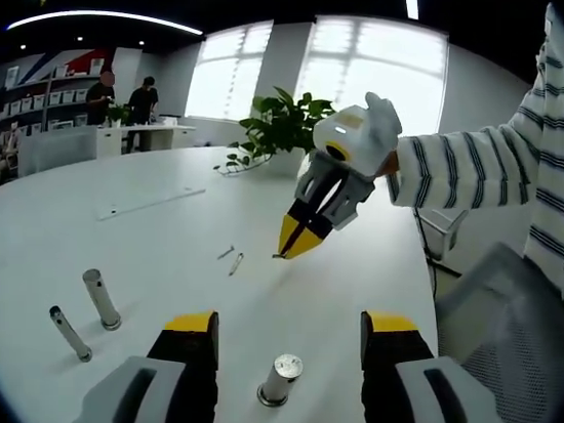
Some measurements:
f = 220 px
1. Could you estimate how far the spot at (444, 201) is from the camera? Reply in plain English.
From where the picture was taken, the spot at (444, 201) is about 0.24 m away.
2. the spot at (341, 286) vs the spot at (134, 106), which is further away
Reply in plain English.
In terms of distance to the camera, between the spot at (341, 286) and the spot at (134, 106) the larger belongs to the spot at (134, 106).
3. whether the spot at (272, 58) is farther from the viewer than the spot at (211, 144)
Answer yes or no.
no
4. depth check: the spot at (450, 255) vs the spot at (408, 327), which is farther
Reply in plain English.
Comparing the spot at (408, 327) and the spot at (450, 255), the more distant object is the spot at (450, 255).
